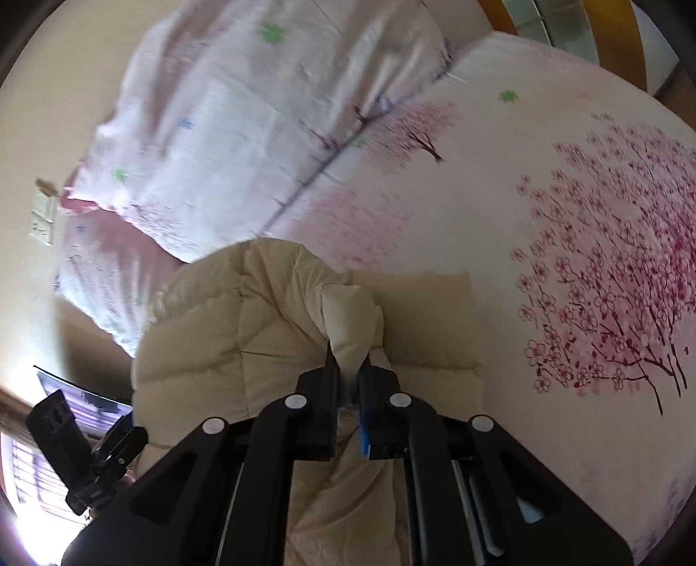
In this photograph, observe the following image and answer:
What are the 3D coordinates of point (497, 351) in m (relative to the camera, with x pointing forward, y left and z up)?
(0.129, -0.086, -0.036)

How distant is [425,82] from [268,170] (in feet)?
0.744

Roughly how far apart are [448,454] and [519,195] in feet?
0.562

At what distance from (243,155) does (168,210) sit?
14.9cm

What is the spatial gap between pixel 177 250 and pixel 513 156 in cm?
46.8

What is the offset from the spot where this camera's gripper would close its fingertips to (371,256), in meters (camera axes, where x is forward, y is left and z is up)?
(0.089, -0.021, 0.062)

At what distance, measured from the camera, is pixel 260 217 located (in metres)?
0.343

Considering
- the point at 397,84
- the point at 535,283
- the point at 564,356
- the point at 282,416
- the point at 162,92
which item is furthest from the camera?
the point at 397,84

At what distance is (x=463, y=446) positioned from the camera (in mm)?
63

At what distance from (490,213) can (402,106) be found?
21.1 cm

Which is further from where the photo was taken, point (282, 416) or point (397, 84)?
point (397, 84)

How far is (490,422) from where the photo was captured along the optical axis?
0.211 feet

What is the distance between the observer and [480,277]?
15.2 cm

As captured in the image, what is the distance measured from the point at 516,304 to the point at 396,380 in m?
0.093

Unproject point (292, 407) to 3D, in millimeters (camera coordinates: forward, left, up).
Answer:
(75, 16, -37)

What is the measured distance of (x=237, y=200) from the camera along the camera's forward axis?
1.017 ft

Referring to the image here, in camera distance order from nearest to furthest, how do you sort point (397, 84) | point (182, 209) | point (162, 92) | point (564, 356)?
point (564, 356) → point (162, 92) → point (397, 84) → point (182, 209)

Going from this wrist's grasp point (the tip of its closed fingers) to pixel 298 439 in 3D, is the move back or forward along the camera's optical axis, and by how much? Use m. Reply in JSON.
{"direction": "back", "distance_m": 0.062}

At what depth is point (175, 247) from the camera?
14.86 inches

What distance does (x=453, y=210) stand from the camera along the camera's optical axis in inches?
7.16

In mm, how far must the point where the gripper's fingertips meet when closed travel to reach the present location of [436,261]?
96

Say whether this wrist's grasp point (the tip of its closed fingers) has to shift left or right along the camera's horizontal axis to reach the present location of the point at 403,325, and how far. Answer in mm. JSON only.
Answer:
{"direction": "right", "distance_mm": 27}

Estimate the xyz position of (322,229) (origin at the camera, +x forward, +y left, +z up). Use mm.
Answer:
(275, 23, 61)

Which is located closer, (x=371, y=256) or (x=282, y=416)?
(x=282, y=416)

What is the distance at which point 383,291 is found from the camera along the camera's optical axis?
0.131m

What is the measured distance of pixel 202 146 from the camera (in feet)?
0.779

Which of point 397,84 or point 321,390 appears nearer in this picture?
point 321,390
